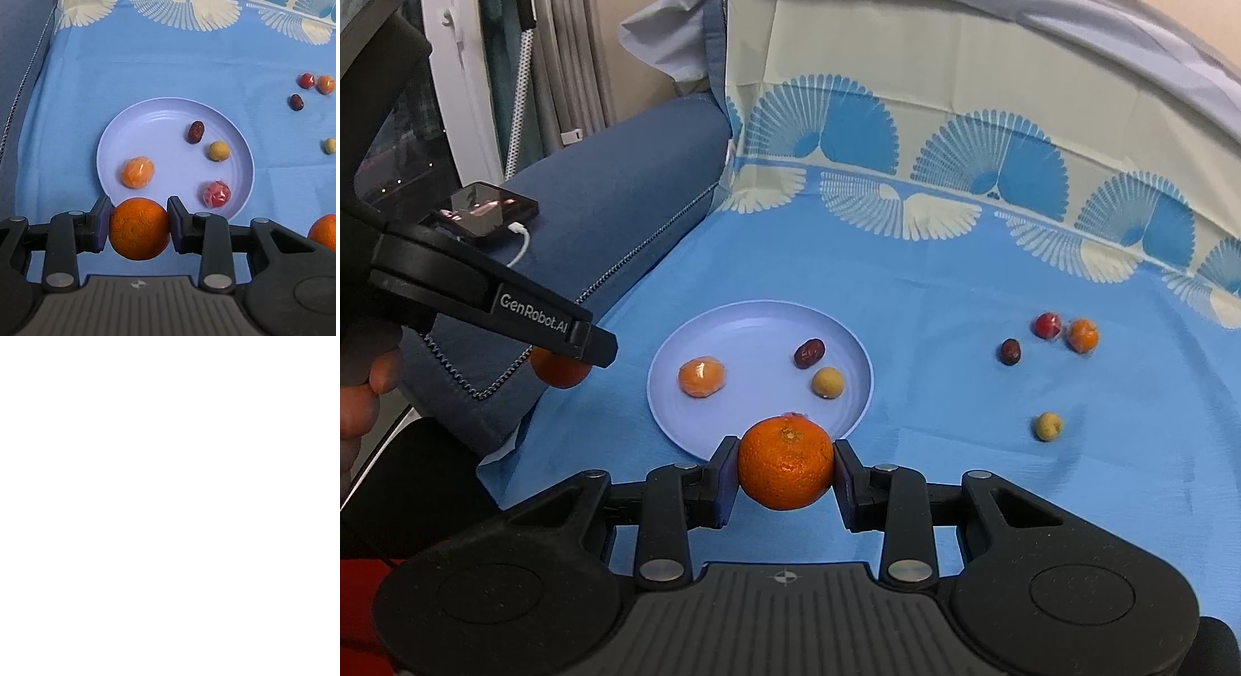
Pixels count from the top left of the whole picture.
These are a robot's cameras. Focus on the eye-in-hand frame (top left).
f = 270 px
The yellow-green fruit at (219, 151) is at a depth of 33.5 cm.
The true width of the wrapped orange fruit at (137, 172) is 3.6 cm.
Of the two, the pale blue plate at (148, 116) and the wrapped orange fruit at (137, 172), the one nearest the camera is the wrapped orange fruit.
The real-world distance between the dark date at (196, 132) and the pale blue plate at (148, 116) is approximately 7.0 cm.
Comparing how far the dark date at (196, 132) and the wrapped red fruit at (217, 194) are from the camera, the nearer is the wrapped red fruit.
